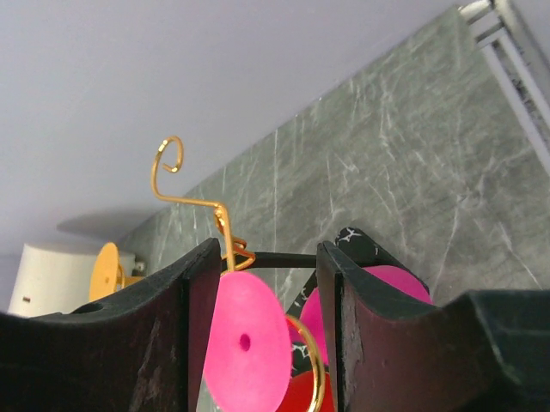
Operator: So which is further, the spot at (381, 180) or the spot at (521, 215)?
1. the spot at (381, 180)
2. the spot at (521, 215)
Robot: 1
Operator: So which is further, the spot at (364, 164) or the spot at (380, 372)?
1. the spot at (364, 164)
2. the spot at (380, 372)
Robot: 1
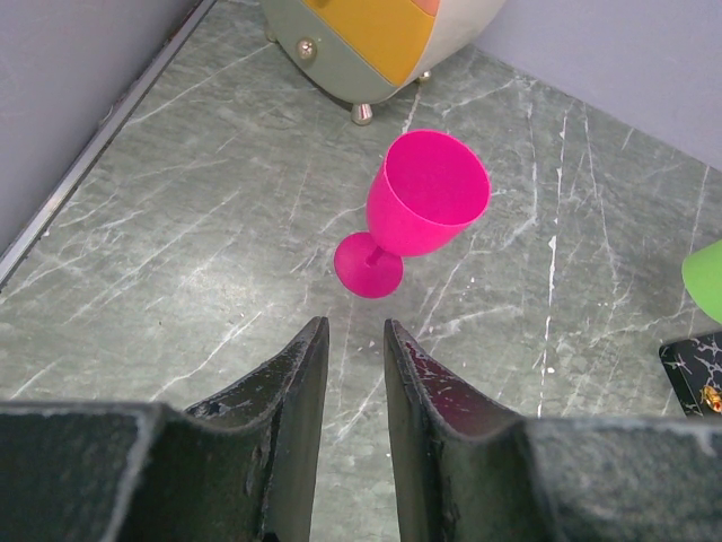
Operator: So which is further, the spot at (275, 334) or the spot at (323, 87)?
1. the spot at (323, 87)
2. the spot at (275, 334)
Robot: 1
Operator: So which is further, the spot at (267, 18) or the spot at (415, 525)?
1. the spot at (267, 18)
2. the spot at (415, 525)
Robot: 1
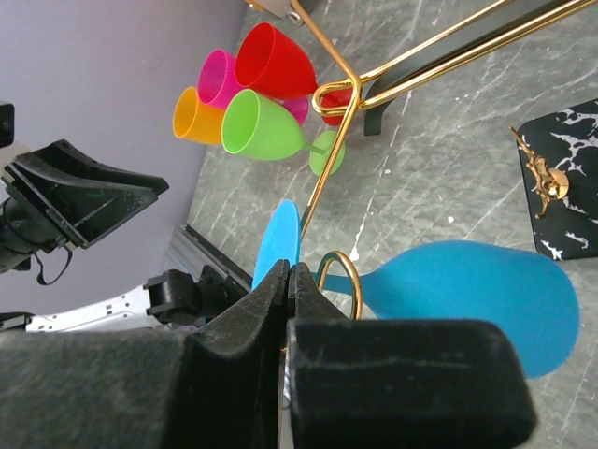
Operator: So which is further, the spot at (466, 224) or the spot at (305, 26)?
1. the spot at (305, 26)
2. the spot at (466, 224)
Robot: 1
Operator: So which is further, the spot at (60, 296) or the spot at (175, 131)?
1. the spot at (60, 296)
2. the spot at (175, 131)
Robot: 1
